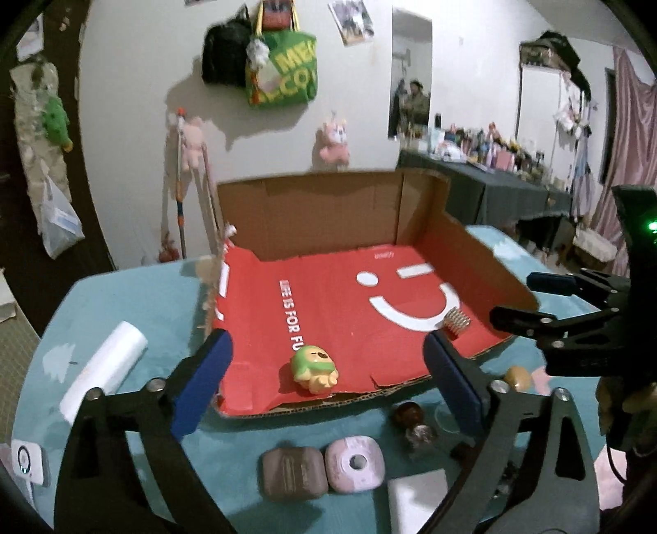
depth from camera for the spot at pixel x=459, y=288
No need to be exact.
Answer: about 14 in
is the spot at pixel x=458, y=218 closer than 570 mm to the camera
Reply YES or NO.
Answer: NO
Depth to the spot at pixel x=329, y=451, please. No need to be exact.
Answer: about 6 in
